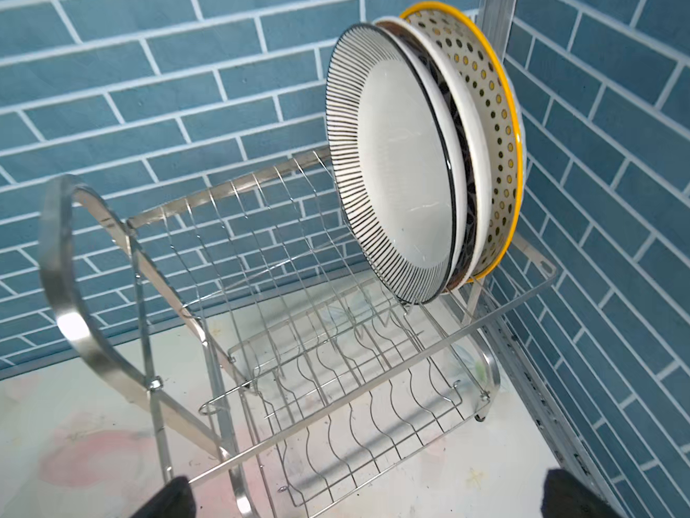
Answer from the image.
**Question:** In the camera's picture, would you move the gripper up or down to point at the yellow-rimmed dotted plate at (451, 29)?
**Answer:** Up

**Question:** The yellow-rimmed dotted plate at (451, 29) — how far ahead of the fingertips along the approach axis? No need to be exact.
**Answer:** About 21 cm

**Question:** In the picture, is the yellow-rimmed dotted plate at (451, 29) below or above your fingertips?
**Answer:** Above

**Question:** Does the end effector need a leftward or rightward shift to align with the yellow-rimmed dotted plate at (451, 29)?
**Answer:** Right

